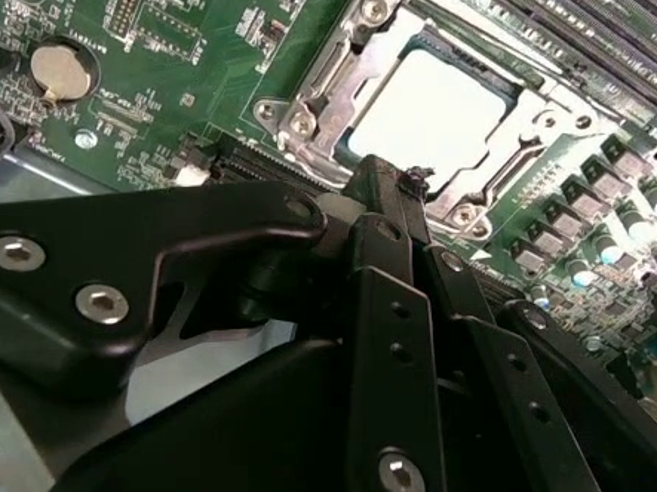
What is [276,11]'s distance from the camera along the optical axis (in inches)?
7.22

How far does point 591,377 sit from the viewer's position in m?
0.106

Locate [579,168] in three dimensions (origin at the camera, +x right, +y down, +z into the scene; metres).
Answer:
(0.091, -0.028, 0.209)

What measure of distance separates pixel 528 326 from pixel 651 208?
127 mm

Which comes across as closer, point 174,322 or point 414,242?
point 174,322

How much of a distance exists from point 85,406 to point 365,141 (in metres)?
0.146

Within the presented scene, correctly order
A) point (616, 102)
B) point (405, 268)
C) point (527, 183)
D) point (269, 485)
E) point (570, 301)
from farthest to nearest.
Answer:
point (570, 301) → point (527, 183) → point (616, 102) → point (405, 268) → point (269, 485)

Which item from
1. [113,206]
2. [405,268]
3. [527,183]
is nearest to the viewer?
[113,206]

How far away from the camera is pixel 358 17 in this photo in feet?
0.580

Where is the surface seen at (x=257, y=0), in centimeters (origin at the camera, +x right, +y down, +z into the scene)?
(-2.2, -7.7, 18.2)

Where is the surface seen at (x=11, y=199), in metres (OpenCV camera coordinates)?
(-0.112, -0.017, 0.207)

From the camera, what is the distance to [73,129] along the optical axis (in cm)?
21.6

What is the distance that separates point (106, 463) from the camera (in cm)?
6.0

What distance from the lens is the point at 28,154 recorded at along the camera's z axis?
0.221 m

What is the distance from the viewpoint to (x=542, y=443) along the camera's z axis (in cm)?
7.7

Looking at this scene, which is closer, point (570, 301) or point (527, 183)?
point (527, 183)

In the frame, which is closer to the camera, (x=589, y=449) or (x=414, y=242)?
(x=589, y=449)

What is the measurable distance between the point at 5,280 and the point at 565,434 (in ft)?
0.246

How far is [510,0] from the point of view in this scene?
173 mm

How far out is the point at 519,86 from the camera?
0.187m

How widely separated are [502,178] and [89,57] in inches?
5.85

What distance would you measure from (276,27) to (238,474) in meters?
0.154

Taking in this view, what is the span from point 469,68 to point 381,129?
34 mm
